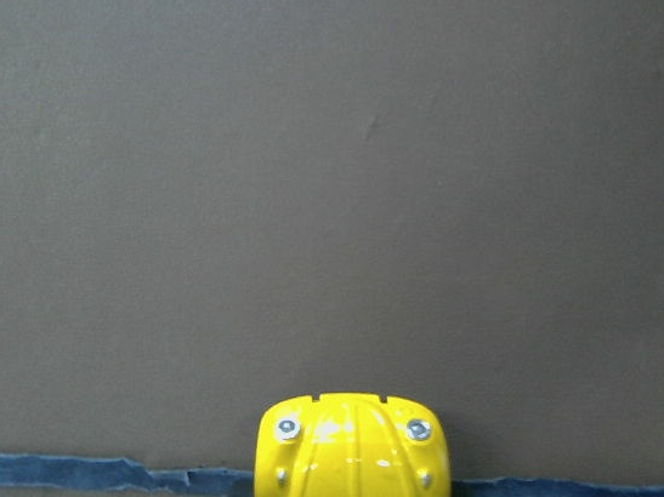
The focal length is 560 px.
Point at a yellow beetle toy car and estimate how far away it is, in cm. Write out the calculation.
Location: (329, 445)
Opposite edges: (257, 444), (446, 444)
Apparent span = 446 - 257 = 189 px
Real span ≈ 4.5 cm
Depth = focal length * real span / apparent span = 560 * 4.5 / 189 = 13.3 cm
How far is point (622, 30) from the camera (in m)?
0.18
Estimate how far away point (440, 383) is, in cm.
16.8
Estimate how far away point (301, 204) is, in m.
0.17
